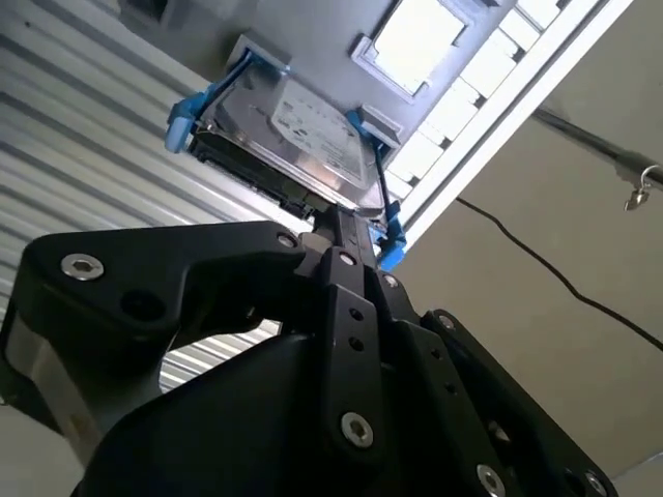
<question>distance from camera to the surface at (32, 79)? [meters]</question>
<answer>0.303 meters from the camera.</answer>
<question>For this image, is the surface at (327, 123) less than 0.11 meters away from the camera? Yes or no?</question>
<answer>no</answer>
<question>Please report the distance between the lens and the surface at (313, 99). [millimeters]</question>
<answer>About 282 millimeters.</answer>
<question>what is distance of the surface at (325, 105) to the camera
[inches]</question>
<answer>Roughly 11.5 inches.</answer>
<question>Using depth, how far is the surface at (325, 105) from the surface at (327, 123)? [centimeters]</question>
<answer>Straight line: 3.2 centimeters.</answer>
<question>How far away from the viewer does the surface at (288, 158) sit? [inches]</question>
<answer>Estimated at 7.5 inches.</answer>
